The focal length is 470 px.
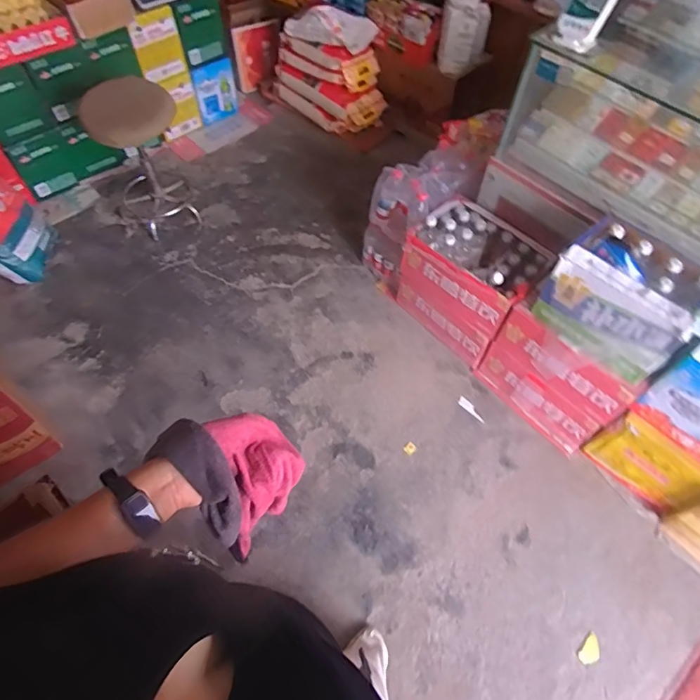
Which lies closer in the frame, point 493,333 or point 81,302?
point 493,333

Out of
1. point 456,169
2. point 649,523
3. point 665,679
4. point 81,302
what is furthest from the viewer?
point 81,302

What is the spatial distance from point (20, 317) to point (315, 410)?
1.09 meters

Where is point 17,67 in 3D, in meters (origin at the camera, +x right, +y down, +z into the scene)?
(-1.117, -0.949, 1.589)

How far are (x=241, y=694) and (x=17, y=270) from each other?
1.88 metres

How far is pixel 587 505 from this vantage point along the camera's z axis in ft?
4.51

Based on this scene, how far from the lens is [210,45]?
200.9 cm

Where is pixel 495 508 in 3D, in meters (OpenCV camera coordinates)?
(0.422, 0.461, 1.375)

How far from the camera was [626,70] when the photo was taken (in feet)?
4.13

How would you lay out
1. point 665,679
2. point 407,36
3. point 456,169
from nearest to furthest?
point 665,679 < point 456,169 < point 407,36

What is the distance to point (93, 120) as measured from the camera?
1500 mm

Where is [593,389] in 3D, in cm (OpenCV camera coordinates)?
(64.9, 10.6, 126.0)

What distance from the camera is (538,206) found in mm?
1395

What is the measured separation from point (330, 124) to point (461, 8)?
673 mm

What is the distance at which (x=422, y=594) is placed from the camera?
1.27 metres

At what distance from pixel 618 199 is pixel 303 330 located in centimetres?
103.4

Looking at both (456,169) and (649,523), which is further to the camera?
(456,169)

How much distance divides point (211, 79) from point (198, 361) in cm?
133.4

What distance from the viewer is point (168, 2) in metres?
1.79

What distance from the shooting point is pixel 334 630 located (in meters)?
1.22

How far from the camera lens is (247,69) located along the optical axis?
2266mm

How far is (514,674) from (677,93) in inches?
60.00
